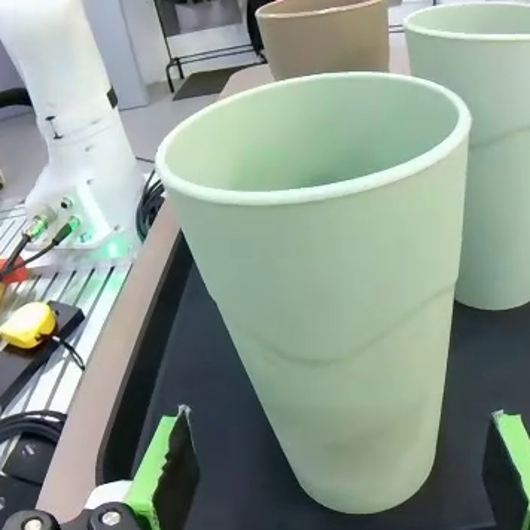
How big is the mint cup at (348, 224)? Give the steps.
Actual size ~ 13.6 cm
Endpoints: (286, 81), (437, 427)
Apparent size = sqrt((437 - 286)**2 + (427 - 81)**2) = 378 px
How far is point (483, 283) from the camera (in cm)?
28.7
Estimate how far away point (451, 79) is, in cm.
21.5
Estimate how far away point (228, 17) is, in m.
3.68
